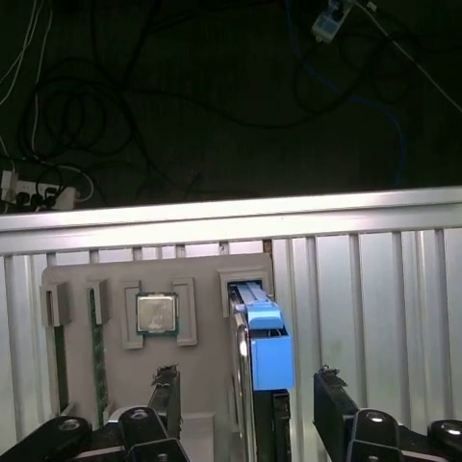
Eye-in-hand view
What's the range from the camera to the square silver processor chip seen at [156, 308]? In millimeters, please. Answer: 327 millimeters
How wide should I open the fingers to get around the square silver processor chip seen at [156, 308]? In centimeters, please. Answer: 3 centimeters
